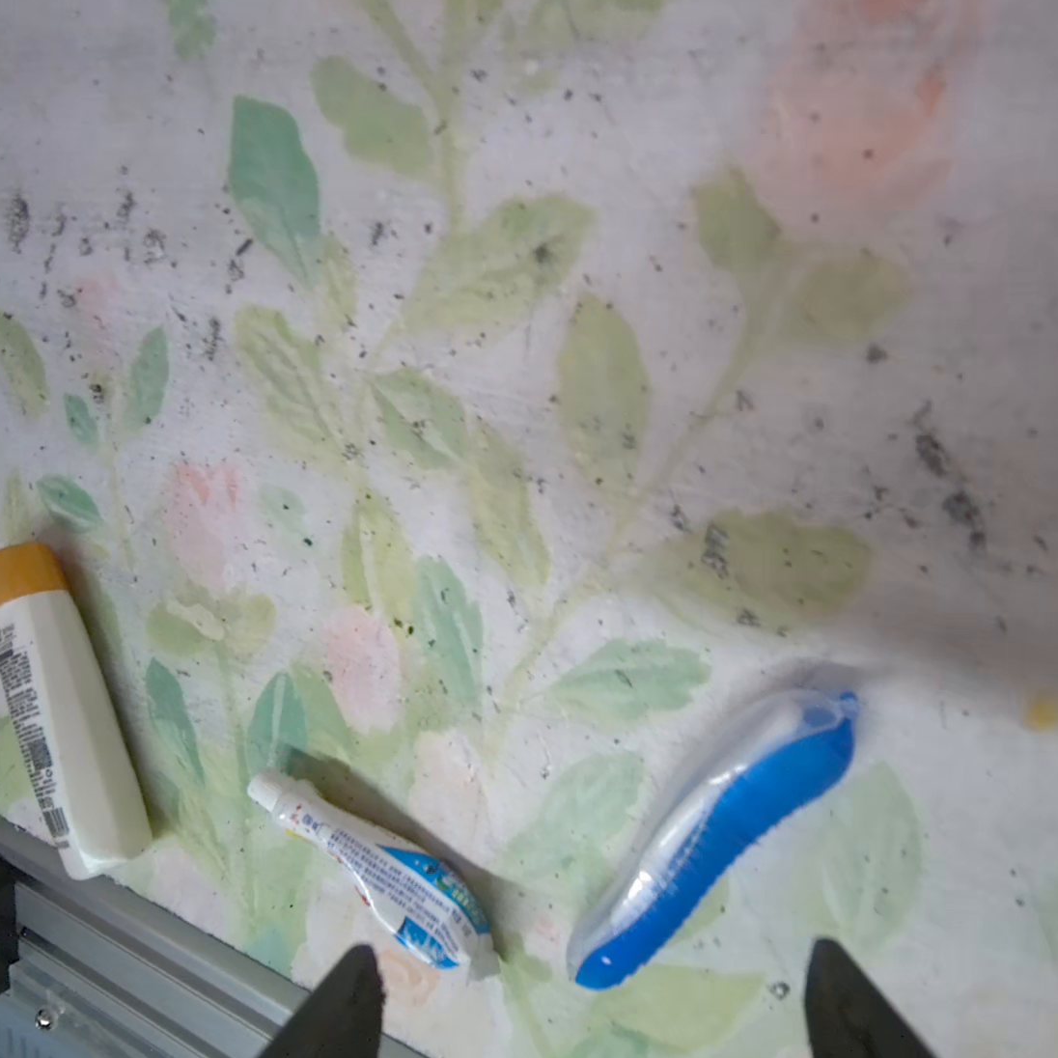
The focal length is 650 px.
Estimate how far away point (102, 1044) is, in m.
0.30
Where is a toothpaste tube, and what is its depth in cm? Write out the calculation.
Position in the image: (416, 893)
Edges: (295, 779), (493, 970)
Size in the image = √((493 - 295)² + (970 - 779)²) = 275 px
Real size ≈ 8.6 cm
Depth = focal length · real size / size in the image = 650 · 8.6 / 275 = 20.3 cm
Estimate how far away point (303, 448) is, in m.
0.21
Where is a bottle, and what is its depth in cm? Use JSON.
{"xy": [75, 756], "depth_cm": 23.9}
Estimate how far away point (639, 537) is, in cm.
17.1
